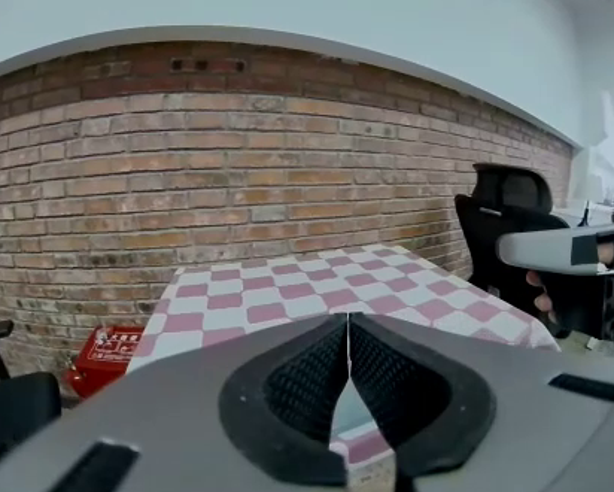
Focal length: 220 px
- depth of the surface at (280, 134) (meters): 0.65
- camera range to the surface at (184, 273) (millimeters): 671
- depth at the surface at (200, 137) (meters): 0.60
